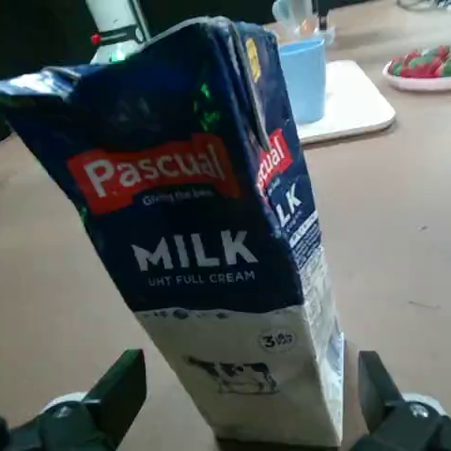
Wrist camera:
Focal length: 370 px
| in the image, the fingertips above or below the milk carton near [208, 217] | below |
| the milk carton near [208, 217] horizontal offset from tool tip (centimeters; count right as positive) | -1.2 |
